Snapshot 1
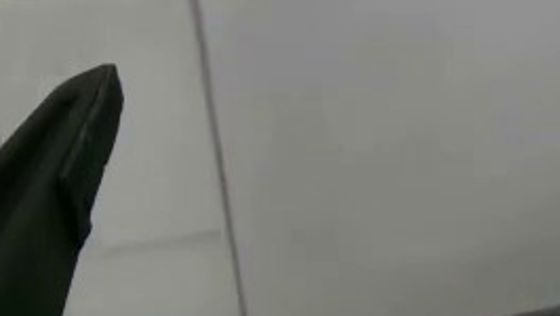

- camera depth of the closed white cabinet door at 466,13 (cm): 42.1
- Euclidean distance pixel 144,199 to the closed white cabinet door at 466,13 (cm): 24.8
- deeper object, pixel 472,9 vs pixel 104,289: pixel 104,289
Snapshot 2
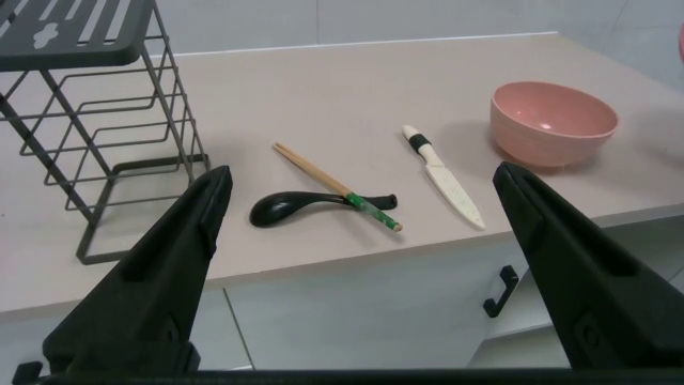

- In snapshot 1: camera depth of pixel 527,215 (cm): 57.6
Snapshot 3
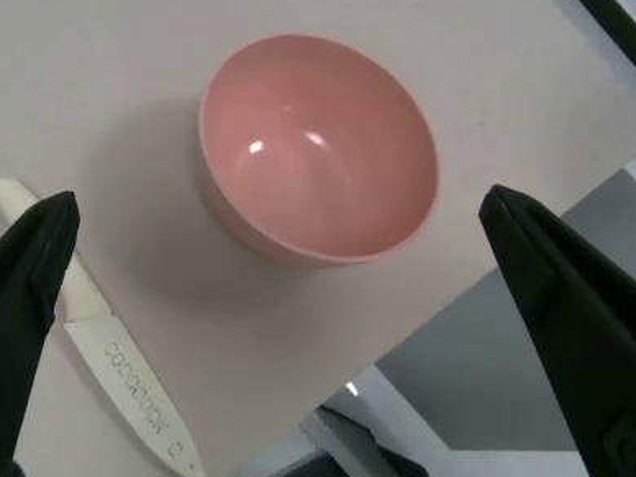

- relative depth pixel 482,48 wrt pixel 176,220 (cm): 20.4
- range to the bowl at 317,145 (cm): 38.8
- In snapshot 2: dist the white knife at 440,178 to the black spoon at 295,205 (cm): 18.2
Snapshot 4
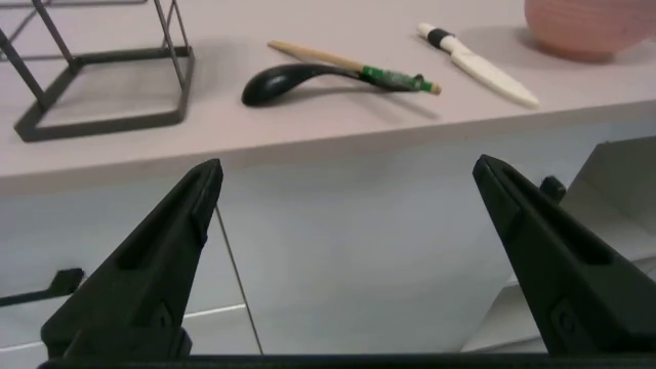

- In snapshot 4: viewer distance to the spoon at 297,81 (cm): 28.4
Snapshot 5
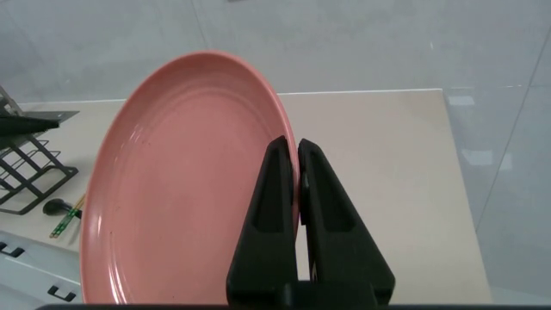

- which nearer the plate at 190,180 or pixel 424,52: plate at 190,180
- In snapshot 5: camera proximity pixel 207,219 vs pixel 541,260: pixel 207,219
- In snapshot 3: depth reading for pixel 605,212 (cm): 60.3
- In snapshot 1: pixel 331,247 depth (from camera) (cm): 55.5
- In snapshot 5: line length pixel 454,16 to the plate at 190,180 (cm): 64.5
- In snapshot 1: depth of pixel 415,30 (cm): 42.4
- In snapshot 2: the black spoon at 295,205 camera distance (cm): 37.1
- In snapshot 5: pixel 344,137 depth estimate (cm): 58.8
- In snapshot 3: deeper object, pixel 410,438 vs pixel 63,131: pixel 410,438
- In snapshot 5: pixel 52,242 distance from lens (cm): 51.9
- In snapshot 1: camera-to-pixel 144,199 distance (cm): 47.9
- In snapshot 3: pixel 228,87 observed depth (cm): 34.0
